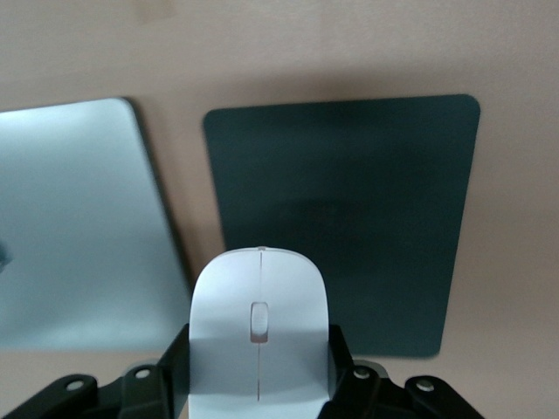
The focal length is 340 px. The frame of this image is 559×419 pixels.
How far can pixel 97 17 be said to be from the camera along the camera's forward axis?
19.3 centimetres

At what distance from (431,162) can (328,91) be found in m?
0.076

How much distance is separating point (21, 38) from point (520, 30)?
28.2 centimetres

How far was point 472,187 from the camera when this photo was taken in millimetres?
211

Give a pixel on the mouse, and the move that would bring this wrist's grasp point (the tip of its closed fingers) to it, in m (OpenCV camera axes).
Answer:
(258,337), offset (0.001, -0.011, -0.025)

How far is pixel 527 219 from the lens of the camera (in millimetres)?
216

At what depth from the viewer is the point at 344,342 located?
138 millimetres

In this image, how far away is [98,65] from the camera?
8.08 inches

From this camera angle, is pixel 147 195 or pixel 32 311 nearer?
pixel 147 195

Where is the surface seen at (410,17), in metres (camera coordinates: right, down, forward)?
(0.067, -0.102, 0.175)

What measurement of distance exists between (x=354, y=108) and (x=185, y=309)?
0.197 metres

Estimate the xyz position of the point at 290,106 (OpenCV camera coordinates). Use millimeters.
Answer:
(5, -64, 202)

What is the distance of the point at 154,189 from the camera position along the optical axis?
22.6 centimetres

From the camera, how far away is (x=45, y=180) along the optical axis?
0.232m

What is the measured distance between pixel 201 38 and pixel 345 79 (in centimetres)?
8.5

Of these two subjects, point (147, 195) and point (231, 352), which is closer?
point (231, 352)

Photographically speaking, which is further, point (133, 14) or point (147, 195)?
point (147, 195)

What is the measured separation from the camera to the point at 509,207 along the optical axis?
8.41 inches
